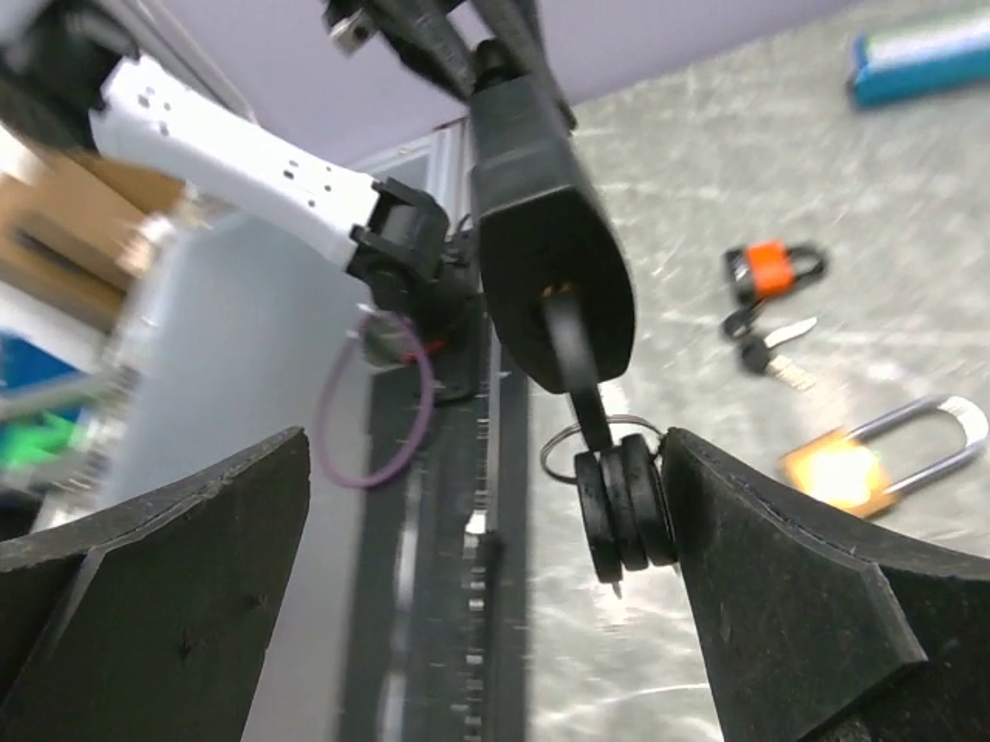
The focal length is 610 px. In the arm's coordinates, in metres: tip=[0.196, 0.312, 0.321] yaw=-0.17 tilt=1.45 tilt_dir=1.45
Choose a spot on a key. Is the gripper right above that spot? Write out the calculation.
Key: pixel (758, 356)
Where the gripper would land: (684, 635)
Gap right in the image: about 0.084 m
Gap up in the image: about 0.185 m
Image right, in the arm's axes = (cos(yaw), sin(yaw)) = (cos(-0.17), sin(-0.17)) = (0.986, -0.169)
Image up, in the arm's axes = (-sin(yaw), cos(yaw)) = (0.169, 0.986)
Move = gap right * image right + gap up * image up = 0.084 * (0.986, -0.169) + 0.185 * (0.169, 0.986) = (0.114, 0.168) m
New position = tip + move = (0.196, 0.312) + (0.114, 0.168) = (0.310, 0.480) m
Length of the move = sqrt(0.114^2 + 0.168^2) = 0.203 m
Lined up (within 0.02 m)? 0.203 >= 0.02, so no
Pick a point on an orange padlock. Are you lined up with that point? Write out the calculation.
Orange padlock: pixel (837, 470)
Where the gripper would land: (684, 635)
Gap right in the image: about 0.113 m
Gap up in the image: about 0.088 m
Image right, in the arm's axes = (cos(yaw), sin(yaw)) = (cos(-0.17), sin(-0.17)) = (0.986, -0.169)
Image up, in the arm's axes = (-sin(yaw), cos(yaw)) = (0.169, 0.986)
Move = gap right * image right + gap up * image up = 0.113 * (0.986, -0.169) + 0.088 * (0.169, 0.986) = (0.126, 0.068) m
New position = tip + move = (0.196, 0.312) + (0.126, 0.068) = (0.322, 0.380) m
Length of the move = sqrt(0.126^2 + 0.068^2) = 0.143 m
Lined up (within 0.02 m)? 0.143 >= 0.02, so no
